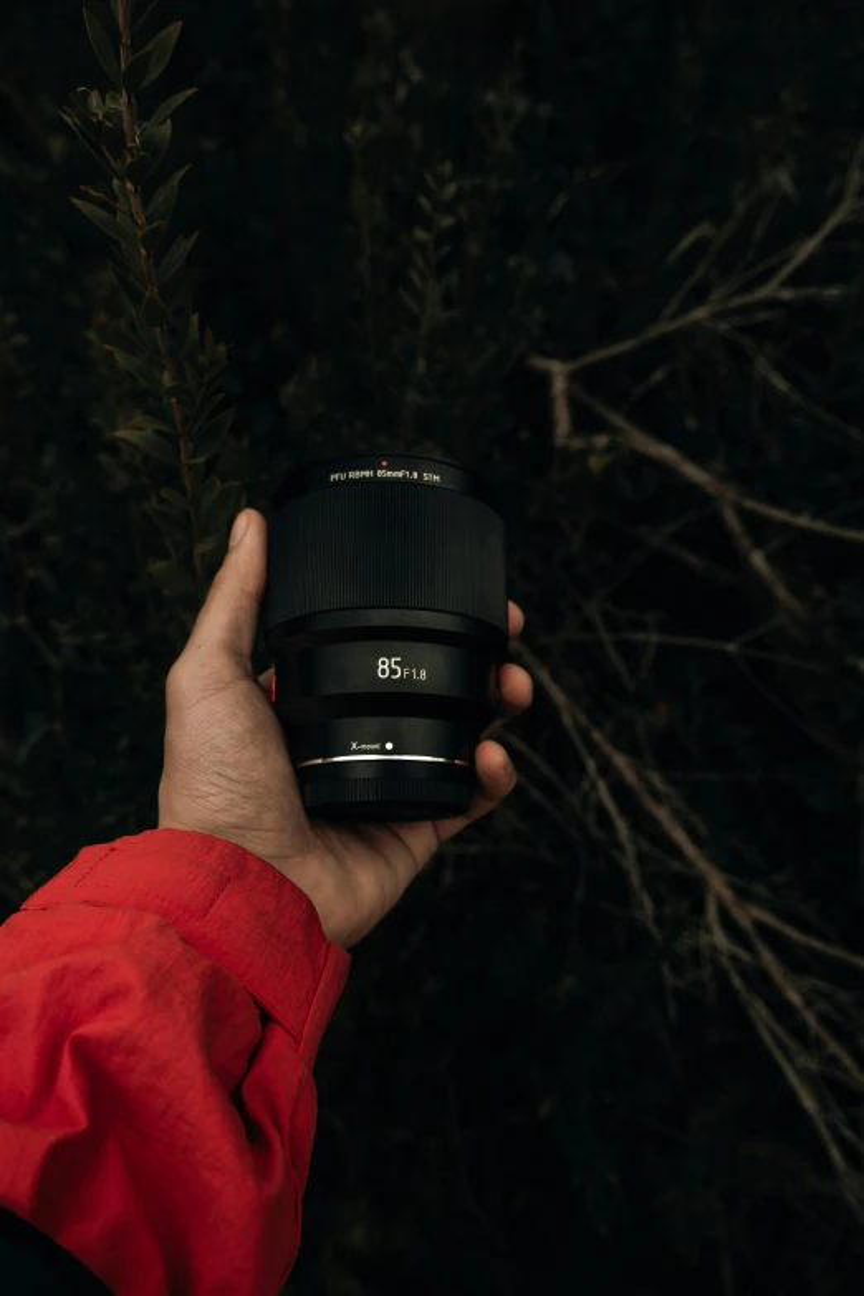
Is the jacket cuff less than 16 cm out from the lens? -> No.
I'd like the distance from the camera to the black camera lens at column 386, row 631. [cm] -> Around 44.6 cm.
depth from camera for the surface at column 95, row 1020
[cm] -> Around 34.4 cm.
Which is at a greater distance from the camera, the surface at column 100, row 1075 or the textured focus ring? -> The textured focus ring.
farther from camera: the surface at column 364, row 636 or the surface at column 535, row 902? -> The surface at column 535, row 902.
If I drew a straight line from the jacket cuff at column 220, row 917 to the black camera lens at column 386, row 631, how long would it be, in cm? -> Around 11.3 cm.
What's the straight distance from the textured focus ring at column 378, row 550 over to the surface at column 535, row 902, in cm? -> Around 23.1 cm.
